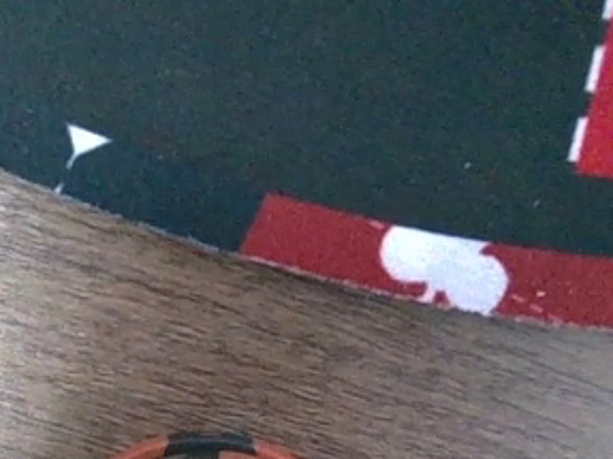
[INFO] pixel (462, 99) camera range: 9.7 cm.
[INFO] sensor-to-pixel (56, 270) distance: 9.4 cm.
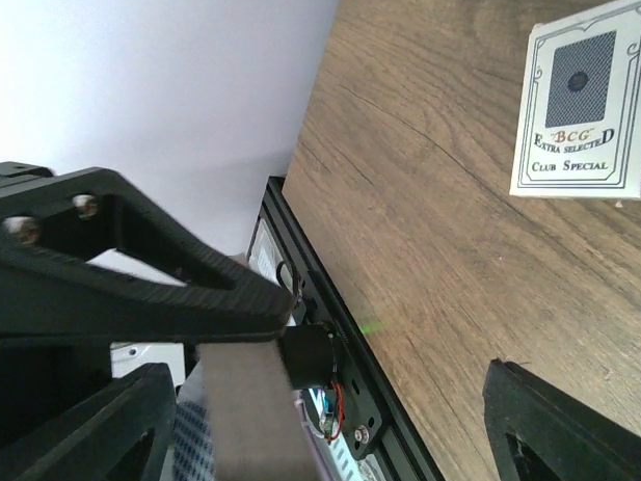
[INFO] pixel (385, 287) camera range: 35.6 cm.
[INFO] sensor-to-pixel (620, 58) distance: 17.7 cm.
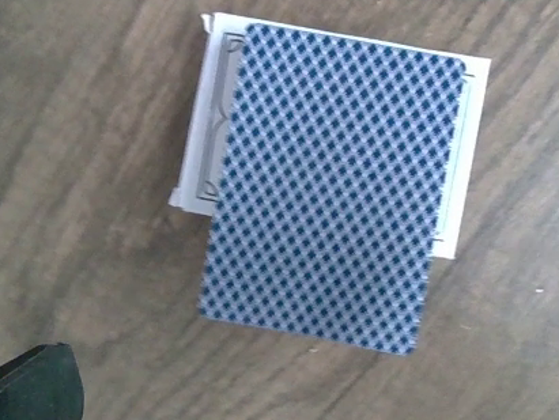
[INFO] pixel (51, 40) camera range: 19.3 cm.
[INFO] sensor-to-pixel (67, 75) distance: 19.3 cm.
